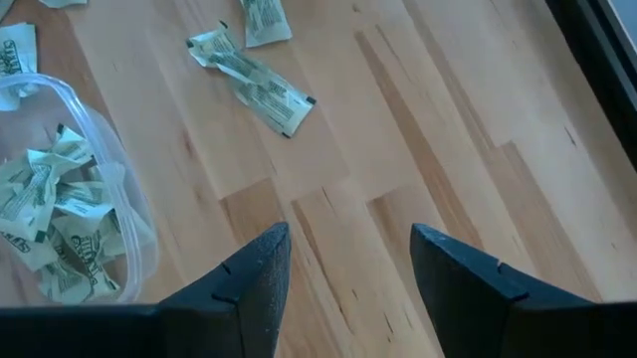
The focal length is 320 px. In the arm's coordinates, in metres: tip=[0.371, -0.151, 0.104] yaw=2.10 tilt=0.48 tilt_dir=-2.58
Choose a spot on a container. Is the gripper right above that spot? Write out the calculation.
Container: at (52, 107)
Going straight down, the gripper lands at: (342, 226)
Offset right in the image ≈ -0.200 m
Offset up in the image ≈ 0.080 m
Image right, in the arm's axes = (cos(yaw), sin(yaw)) = (cos(2.10), sin(2.10)) = (-0.505, 0.863)
Image up, in the arm's axes = (-sin(yaw), cos(yaw)) = (-0.863, -0.505)
Move = offset right · image right + offset up · image up = -0.200 · (-0.505, 0.863) + 0.080 · (-0.863, -0.505) = (0.032, -0.213) m
Goal = tip + move = (0.371, -0.151) + (0.032, -0.213) = (0.403, -0.364) m
Length of the move = √(0.032² + (-0.213)²) = 0.215 m
Lined up (within 0.02 m)? 0.215 ≥ 0.02, so no
